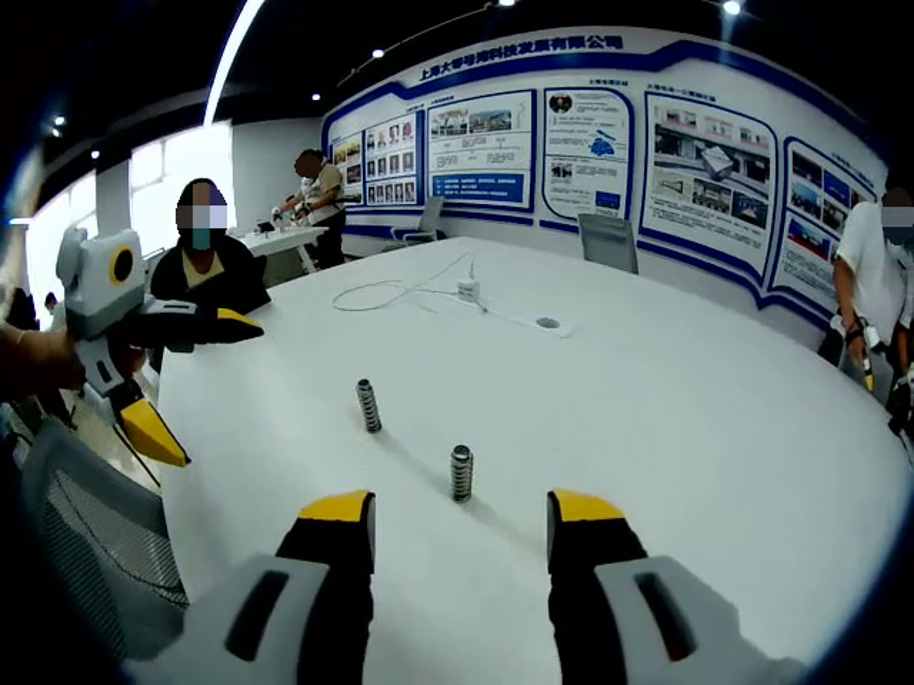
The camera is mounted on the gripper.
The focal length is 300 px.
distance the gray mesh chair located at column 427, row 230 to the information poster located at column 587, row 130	68 inches
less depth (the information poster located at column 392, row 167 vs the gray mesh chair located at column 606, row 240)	the gray mesh chair
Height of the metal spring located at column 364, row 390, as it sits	2 inches
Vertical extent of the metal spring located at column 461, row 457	2 inches
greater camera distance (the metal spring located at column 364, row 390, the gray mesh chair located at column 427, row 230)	the gray mesh chair
